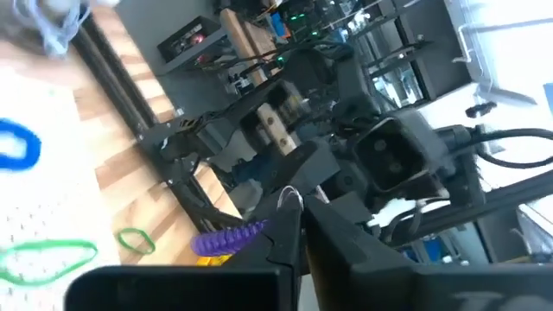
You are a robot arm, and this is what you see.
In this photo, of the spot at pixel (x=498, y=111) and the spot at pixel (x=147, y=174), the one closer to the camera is the spot at pixel (x=147, y=174).
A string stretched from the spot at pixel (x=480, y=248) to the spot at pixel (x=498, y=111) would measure 2.3 m.
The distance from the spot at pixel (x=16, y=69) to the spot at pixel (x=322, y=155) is 0.5 m.
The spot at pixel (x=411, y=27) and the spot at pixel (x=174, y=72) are 3.3 m apart.
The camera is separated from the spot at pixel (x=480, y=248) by 4.6 m.
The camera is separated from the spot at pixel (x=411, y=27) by 3.8 m.
